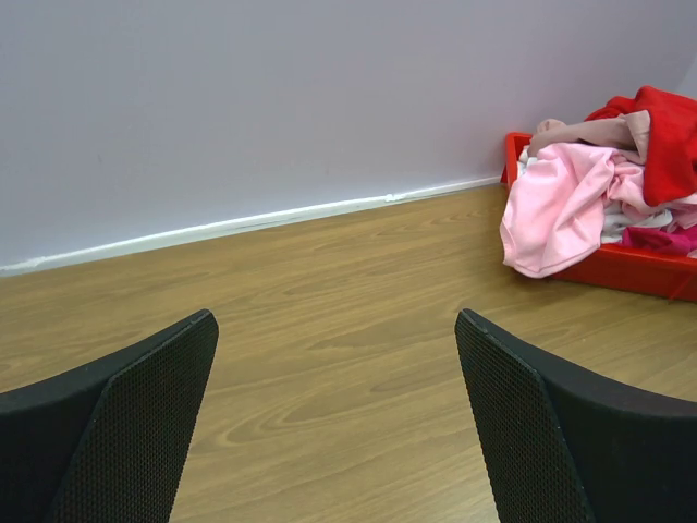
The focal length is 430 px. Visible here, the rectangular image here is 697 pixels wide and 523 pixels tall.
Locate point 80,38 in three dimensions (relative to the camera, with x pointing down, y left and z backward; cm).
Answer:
(-24.5, 29.2, -45.4)

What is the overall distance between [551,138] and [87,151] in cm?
62.4

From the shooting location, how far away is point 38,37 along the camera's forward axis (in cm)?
44.2

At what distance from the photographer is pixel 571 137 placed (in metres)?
0.57

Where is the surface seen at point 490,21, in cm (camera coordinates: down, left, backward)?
(-34.2, -19.4, -58.8)

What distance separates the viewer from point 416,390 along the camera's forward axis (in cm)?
45.6

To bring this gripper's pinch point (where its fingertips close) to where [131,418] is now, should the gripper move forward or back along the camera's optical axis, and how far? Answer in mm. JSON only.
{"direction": "back", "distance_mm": 55}

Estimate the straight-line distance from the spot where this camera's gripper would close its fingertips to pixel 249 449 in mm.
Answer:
314

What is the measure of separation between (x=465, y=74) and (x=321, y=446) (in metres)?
0.55

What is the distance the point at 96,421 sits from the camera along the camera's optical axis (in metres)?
0.08

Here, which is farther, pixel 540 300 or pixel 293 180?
pixel 293 180

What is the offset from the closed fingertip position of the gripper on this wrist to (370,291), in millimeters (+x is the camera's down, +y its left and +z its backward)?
(14, -32, -411)

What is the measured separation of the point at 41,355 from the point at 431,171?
60.9 cm

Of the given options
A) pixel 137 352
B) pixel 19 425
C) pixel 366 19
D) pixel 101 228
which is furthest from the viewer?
pixel 101 228

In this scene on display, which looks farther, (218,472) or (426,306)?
(426,306)

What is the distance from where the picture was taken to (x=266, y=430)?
0.42 m

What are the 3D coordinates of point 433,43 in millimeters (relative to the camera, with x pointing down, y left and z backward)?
(-308, -114, -584)

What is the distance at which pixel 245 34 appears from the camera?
50.2 centimetres

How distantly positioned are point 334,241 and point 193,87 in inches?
10.76

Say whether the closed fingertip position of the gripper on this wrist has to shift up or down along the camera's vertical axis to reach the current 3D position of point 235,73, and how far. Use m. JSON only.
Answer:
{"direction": "up", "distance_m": 0.259}

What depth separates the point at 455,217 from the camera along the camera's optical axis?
2.237 ft

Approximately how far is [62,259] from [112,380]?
62.5cm

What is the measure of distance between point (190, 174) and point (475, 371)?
0.56 m

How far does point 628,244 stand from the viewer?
519 mm

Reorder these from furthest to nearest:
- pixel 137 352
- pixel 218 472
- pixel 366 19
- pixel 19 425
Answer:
pixel 366 19 > pixel 218 472 > pixel 137 352 > pixel 19 425

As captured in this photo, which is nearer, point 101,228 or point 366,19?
point 366,19

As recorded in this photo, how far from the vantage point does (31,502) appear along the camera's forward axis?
0.07 metres
